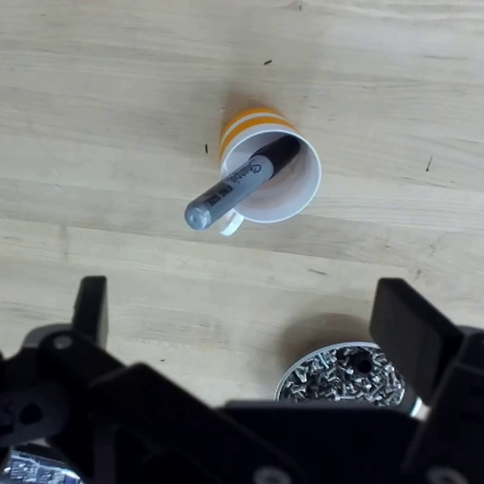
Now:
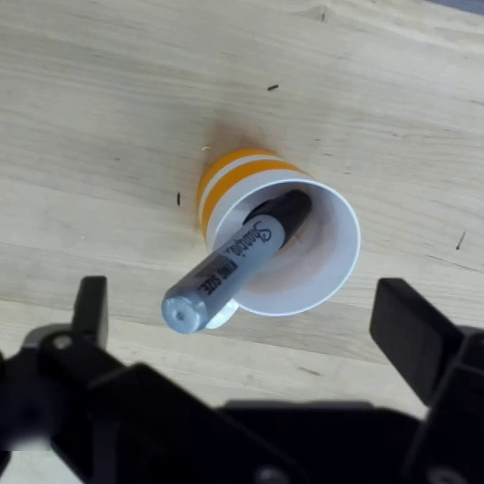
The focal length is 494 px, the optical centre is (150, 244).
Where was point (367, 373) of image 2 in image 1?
[364, 271]
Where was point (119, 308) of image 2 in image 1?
[171, 231]
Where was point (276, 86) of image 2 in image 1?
[270, 61]
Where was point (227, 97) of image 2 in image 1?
[235, 73]
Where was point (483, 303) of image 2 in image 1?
[454, 212]
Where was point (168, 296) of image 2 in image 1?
[187, 209]
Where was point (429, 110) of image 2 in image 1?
[390, 66]
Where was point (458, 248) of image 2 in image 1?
[427, 169]
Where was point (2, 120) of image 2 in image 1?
[81, 104]
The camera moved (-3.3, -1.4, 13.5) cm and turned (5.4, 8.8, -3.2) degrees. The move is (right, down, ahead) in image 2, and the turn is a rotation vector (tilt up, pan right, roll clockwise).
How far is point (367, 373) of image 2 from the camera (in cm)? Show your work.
Match in image 1: (364, 271)
Lens distortion: small
With the camera's turn undone = (364, 271) rotated by (-5.4, -8.8, 3.2) degrees = (278, 325)
Shift in x = 278 - 367 = -89 px
Pixels from centre = 278 - 150 = 128 px
Depth = (focal length · move right - pixels from centre · move ahead) / shift = (494 · (-3.3) - 128 · 13.5) / (-89) = (-1630.2 - 1728) / (-89) = -3358.2 / (-89) = 37.7 cm
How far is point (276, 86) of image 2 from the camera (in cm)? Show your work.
Match in image 1: (270, 61)
Lens distortion: small
With the camera's turn undone = (270, 61) rotated by (-5.4, -8.8, 3.2) degrees = (198, 121)
Shift in x = 198 - 276 = -78 px
Pixels from centre = 198 - 150 = 48 px
Depth = (focal length · move right - pixels from centre · move ahead) / shift = (494 · (-3.3) - 48 · 13.5) / (-78) = (-1630.2 - 648) / (-78) = -2278.2 / (-78) = 29.2 cm
